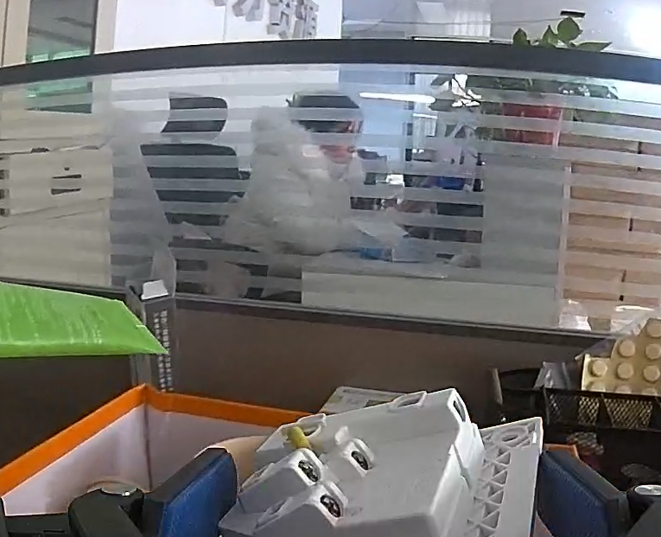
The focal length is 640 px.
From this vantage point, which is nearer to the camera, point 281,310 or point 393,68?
point 393,68

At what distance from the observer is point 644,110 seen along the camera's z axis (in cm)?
43.1

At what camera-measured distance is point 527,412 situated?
42.0cm

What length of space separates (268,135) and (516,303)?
0.24 m

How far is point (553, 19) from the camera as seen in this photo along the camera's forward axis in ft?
15.06

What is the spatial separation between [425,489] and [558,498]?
0.03 m

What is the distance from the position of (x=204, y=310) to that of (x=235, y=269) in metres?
0.05

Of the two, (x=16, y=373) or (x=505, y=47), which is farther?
(x=16, y=373)

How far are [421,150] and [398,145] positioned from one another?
18 millimetres

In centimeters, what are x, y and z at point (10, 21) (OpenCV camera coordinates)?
(-63.3, -48.8, 109.1)

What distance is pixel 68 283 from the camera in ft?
1.93

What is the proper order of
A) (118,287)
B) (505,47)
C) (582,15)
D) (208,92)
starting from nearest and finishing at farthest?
(505,47) → (208,92) → (118,287) → (582,15)

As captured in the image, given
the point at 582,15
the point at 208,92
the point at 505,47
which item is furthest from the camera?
the point at 582,15

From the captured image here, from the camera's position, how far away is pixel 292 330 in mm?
527

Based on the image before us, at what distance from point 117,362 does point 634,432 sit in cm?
44.2

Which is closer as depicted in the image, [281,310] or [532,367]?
[532,367]

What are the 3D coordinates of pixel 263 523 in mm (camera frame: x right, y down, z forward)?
(-13, 46, 111)

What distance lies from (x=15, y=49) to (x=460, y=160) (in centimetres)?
103.3

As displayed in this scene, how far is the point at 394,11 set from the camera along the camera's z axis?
480.6 cm

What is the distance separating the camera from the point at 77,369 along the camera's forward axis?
58.9 centimetres

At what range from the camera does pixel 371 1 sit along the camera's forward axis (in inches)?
189.72

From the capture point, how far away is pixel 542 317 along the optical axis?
47.7cm

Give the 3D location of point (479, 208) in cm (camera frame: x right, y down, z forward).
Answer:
(11.2, -4.6, 47.8)
